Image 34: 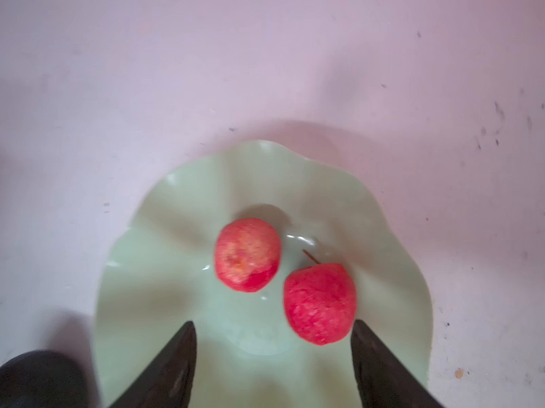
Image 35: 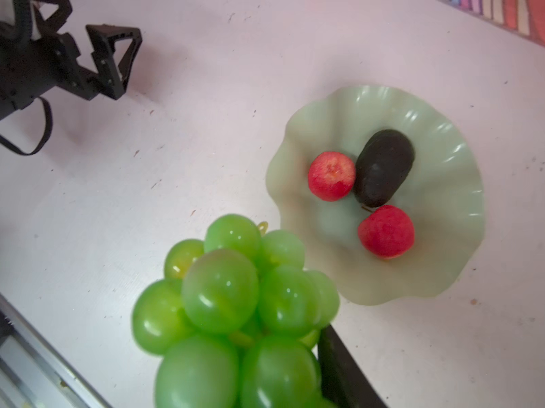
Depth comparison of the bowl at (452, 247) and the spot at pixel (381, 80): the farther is the spot at pixel (381, 80).
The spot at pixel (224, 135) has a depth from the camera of 12.8 inches.
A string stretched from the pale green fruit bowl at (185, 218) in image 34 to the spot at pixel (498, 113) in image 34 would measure 11.7 inches.
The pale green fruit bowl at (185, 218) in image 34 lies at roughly 7.6 inches from the camera.
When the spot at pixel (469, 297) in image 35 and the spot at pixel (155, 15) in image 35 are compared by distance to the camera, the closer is the spot at pixel (469, 297) in image 35.
